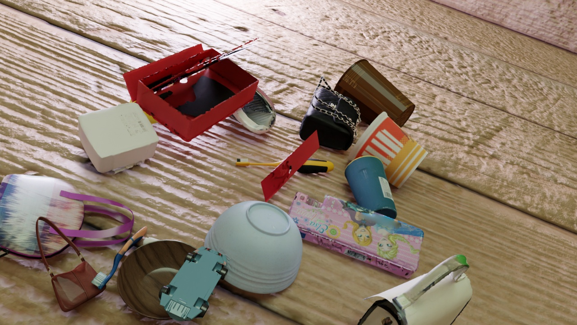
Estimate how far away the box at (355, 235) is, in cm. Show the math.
Endpoints: (289, 207), (419, 255)
Real span: about 23.0 cm
Span in the image = sqrt((419 - 289)^2 + (255 - 207)^2) = 139 px
Focal length: about 410 px
Distance = focal length * real span / span in the image = 410 * 23.0 / 139 = 67.8 cm
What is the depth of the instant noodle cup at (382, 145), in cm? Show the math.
Endpoints: (362, 133), (412, 174)
Real span: about 13.3 cm
Span in the image = sqrt((412 - 362)^2 + (174 - 133)^2) = 65 px
Distance = focal length * real span / span in the image = 410 * 13.3 / 65 = 83.9 cm
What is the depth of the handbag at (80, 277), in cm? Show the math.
Endpoints: (39, 216), (85, 302)
Real span: about 11.9 cm
Span in the image = sqrt((85 - 39)^2 + (302 - 216)^2) = 98 px
Distance = focal length * real span / span in the image = 410 * 11.9 / 98 = 49.8 cm
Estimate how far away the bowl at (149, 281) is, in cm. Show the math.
Endpoints: (169, 239), (141, 314)
Real span: about 10.5 cm
Span in the image = sqrt((169 - 141)^2 + (314 - 239)^2) = 80 px
Distance = focal length * real span / span in the image = 410 * 10.5 / 80 = 53.8 cm
